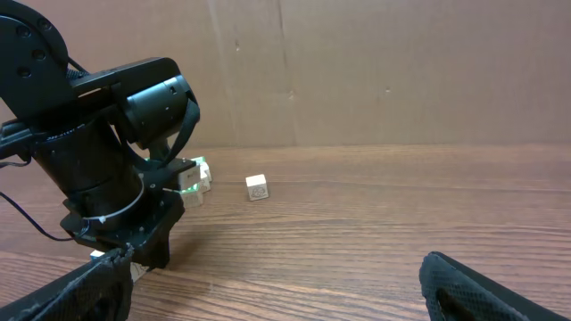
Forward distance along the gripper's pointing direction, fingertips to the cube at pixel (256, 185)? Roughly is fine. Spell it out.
three hundred twenty-eight millimetres
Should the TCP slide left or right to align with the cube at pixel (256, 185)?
left
